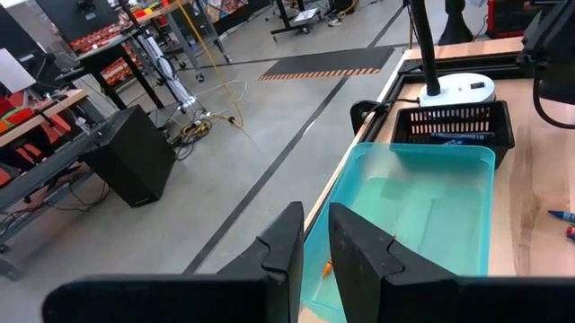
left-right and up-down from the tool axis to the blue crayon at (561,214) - Right by 12 inches / down by 4 inches.
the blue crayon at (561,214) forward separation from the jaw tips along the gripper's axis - 8 inches.
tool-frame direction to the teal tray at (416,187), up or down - Down.
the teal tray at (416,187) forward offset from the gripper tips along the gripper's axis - 12 inches.
